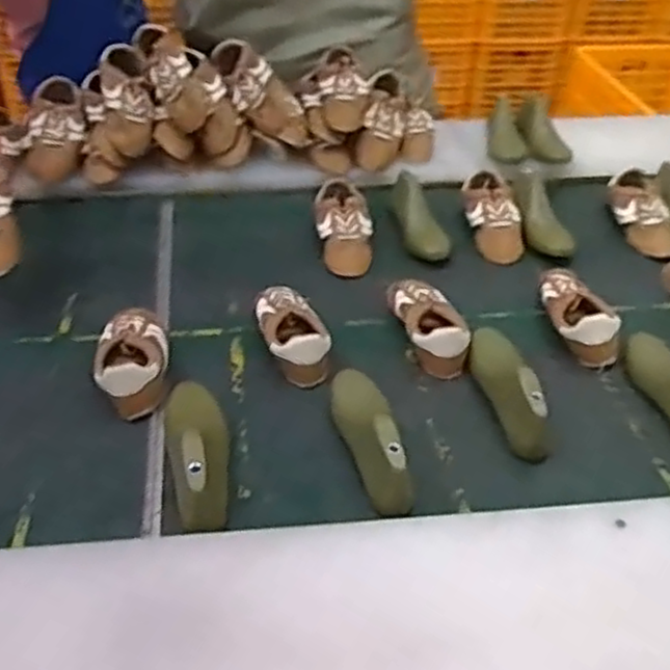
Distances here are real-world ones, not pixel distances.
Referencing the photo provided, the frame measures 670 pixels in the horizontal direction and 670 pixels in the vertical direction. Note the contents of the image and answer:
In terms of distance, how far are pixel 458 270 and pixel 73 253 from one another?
647mm

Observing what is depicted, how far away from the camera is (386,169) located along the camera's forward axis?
1538mm

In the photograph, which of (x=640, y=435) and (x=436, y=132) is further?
(x=436, y=132)

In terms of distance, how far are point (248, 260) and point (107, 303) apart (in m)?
0.249

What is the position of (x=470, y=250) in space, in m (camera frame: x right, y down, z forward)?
(0.239, -0.148, 1.357)

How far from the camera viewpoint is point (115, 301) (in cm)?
121.7

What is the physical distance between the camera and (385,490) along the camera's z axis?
0.873m

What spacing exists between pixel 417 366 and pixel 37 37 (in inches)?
39.60

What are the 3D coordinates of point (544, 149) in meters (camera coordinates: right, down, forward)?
(0.424, -0.376, 1.564)

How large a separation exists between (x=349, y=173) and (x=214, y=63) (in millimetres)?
335

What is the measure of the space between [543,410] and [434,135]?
2.680 ft

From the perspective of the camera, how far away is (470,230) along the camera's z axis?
1415mm

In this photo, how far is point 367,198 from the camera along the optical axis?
4.675 feet

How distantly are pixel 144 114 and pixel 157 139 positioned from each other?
4.9 centimetres

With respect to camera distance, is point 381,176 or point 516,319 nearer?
point 516,319

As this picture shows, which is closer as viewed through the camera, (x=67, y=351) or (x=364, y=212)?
(x=67, y=351)

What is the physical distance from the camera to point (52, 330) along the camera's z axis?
44.20 inches

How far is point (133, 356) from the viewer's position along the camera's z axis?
1024 mm

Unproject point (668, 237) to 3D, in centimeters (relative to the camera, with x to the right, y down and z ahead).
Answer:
(60.9, -17.8, 140.9)

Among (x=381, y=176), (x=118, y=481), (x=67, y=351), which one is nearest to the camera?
(x=118, y=481)

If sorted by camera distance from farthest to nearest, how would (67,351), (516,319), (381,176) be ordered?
1. (381,176)
2. (516,319)
3. (67,351)

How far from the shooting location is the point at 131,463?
0.946 meters

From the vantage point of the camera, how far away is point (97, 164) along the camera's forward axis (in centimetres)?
141.4
